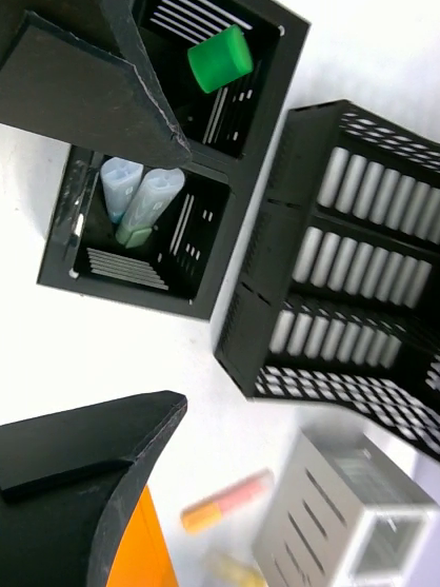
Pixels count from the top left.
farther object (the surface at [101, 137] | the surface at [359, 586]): The surface at [359, 586]
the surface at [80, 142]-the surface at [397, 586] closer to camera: The surface at [80, 142]
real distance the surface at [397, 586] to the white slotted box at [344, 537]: 11.0cm
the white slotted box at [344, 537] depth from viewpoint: 41.7cm
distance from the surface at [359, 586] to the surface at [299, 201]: 39.9cm
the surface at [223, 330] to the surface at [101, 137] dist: 30.9cm
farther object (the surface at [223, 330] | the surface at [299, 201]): The surface at [223, 330]
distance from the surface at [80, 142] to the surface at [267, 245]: 25.5cm
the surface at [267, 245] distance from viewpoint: 37.1cm
